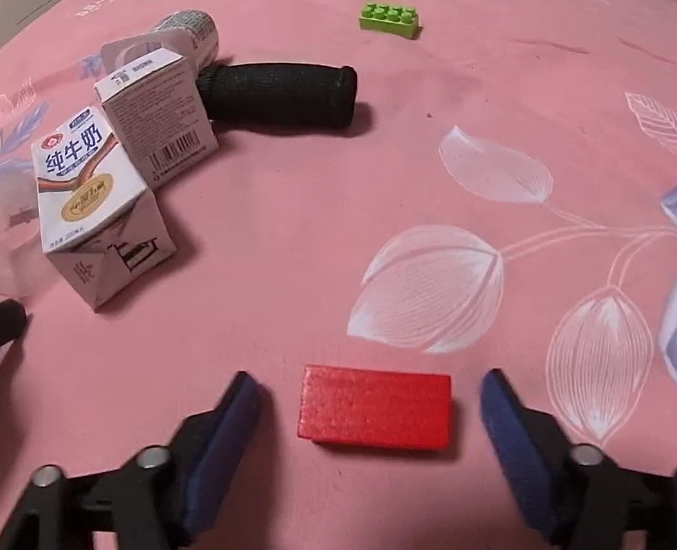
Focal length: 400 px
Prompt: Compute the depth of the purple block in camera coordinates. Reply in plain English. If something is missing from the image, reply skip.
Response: skip

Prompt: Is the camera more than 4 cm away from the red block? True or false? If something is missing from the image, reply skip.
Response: true

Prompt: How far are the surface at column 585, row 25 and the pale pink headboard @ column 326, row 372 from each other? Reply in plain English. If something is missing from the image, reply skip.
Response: skip

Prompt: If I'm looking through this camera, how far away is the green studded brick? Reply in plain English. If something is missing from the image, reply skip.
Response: The distance from the camera to the green studded brick is 25.0 cm.

